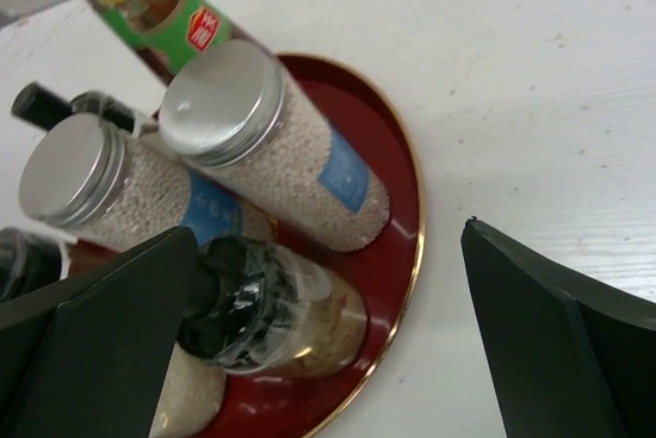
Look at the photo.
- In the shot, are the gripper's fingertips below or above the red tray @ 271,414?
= above
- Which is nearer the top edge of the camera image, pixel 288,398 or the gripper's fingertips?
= the gripper's fingertips
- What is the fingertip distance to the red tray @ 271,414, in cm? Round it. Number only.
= 19
